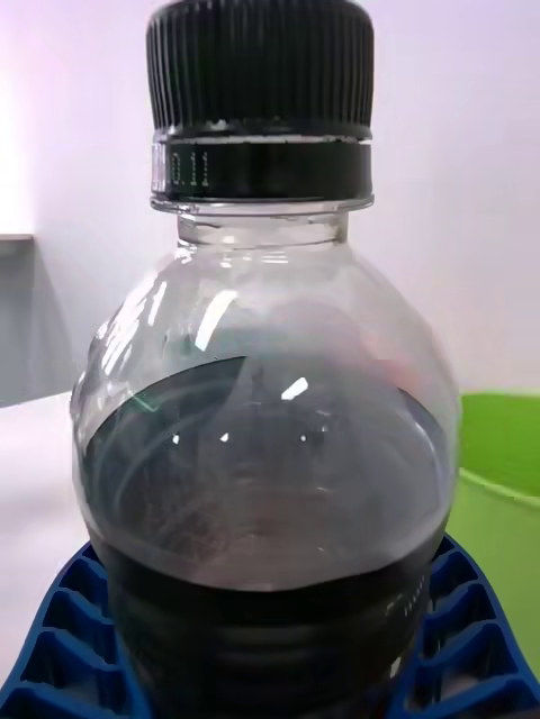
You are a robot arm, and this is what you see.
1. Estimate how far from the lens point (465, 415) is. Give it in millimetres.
356 millimetres, roughly.
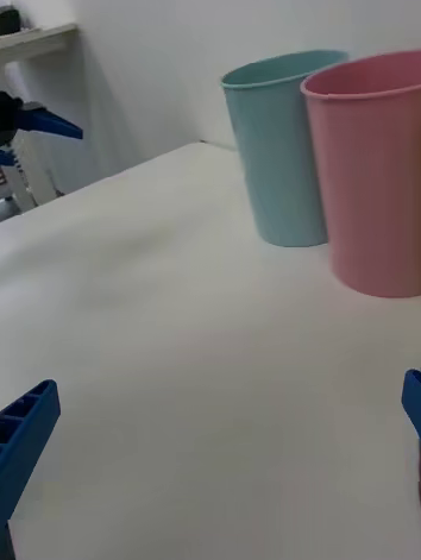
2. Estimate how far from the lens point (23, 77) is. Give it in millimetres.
2316 millimetres, roughly.
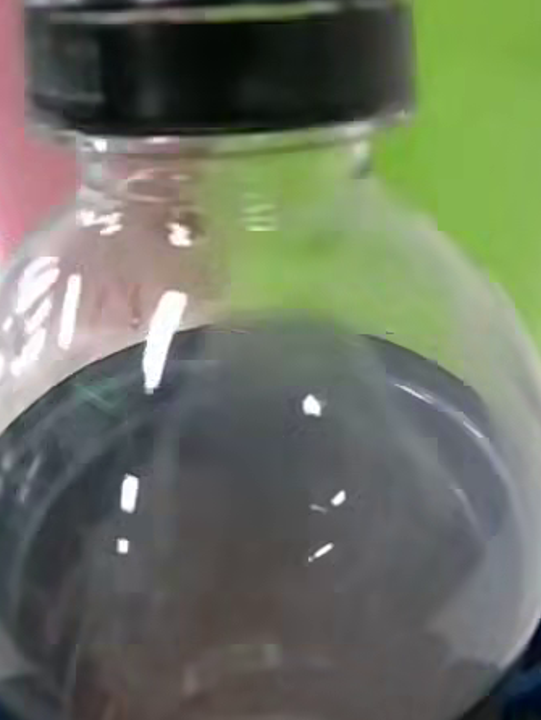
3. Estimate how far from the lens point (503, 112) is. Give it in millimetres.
180 millimetres, roughly.
